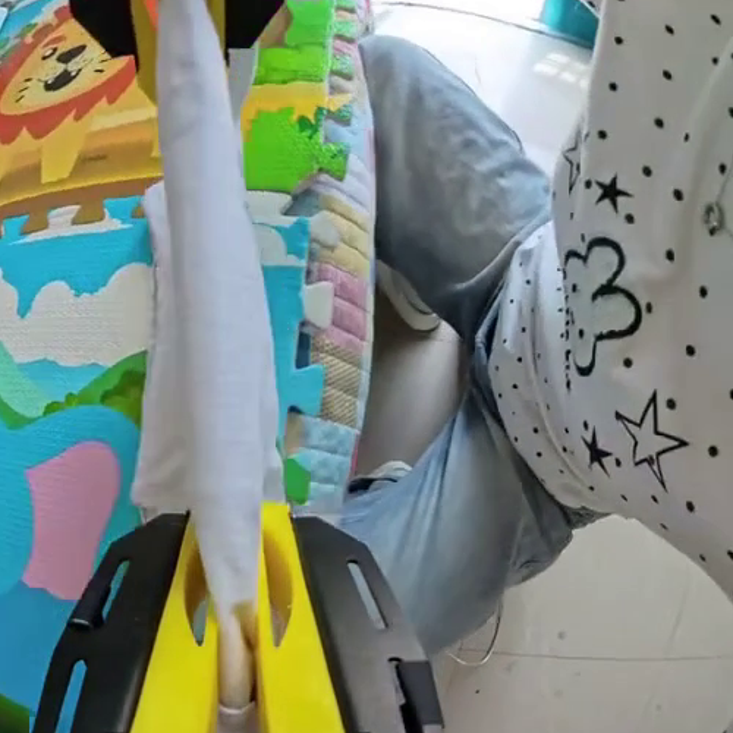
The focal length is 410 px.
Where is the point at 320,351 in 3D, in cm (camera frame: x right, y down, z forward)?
(-4.5, -1.6, 41.4)

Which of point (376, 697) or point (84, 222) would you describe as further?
point (84, 222)

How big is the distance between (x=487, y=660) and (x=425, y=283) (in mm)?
908

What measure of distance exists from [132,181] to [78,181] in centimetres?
8.4

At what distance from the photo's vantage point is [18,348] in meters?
0.368

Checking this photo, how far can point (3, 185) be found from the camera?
42.5cm

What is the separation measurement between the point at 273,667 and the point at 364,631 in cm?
2.0

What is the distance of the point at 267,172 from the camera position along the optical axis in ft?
1.394

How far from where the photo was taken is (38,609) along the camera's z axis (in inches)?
11.62

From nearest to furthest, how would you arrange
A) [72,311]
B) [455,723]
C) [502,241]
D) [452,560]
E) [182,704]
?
[182,704] < [72,311] < [452,560] < [502,241] < [455,723]

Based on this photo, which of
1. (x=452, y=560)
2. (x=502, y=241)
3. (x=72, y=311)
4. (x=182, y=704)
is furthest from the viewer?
(x=502, y=241)

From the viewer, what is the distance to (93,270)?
15.45 inches

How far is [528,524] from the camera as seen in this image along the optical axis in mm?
482

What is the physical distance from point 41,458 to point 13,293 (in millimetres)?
215

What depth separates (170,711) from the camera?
0.148 ft

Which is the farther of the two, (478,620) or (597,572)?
(597,572)

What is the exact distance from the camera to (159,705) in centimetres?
4.5

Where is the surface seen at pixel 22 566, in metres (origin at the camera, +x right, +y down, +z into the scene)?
(-0.378, 0.202, 0.306)

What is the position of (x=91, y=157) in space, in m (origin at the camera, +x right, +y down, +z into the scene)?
(-0.316, -0.296, 0.432)

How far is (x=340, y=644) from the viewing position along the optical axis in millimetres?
67

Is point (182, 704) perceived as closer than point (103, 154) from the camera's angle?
Yes

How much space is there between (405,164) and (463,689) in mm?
1155

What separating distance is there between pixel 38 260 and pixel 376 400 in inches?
31.52
